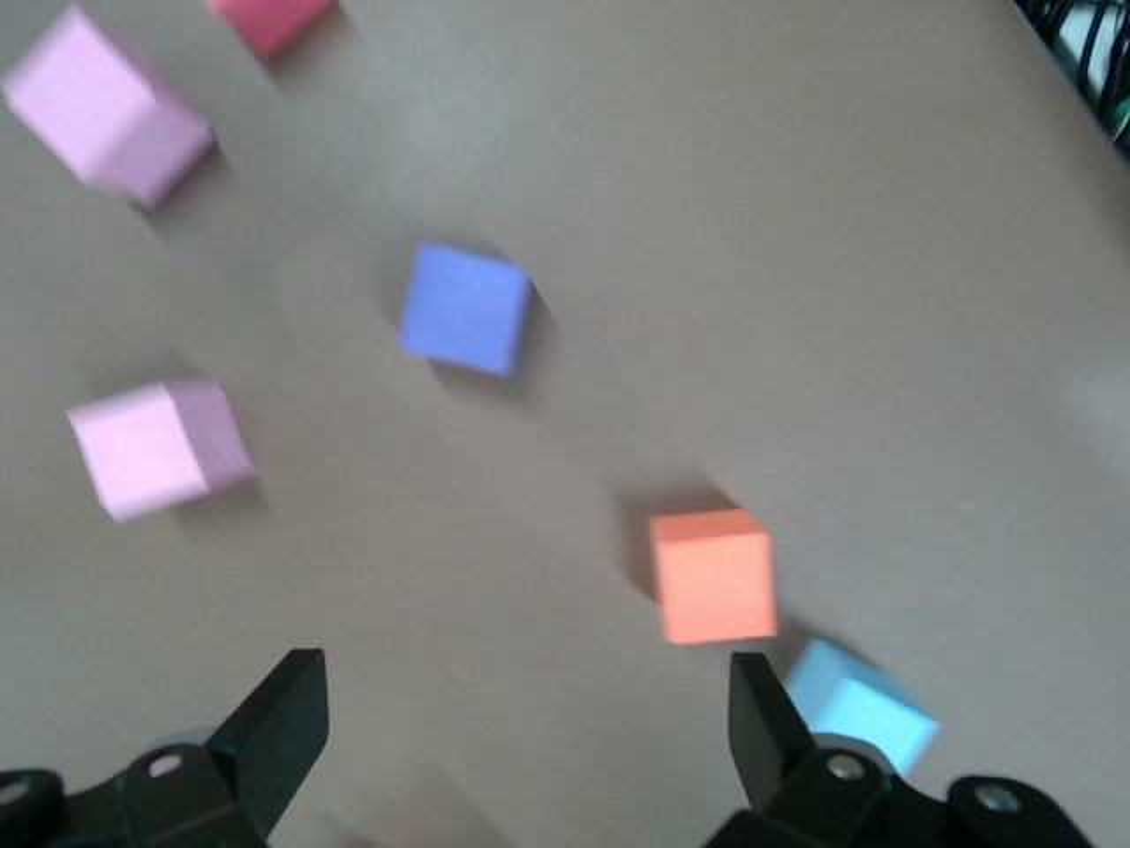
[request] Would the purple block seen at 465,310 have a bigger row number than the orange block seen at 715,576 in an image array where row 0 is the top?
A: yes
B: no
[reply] B
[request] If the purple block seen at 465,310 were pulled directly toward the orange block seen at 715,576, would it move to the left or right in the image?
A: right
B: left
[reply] A
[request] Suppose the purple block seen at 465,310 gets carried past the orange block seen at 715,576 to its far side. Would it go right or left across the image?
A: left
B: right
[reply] B
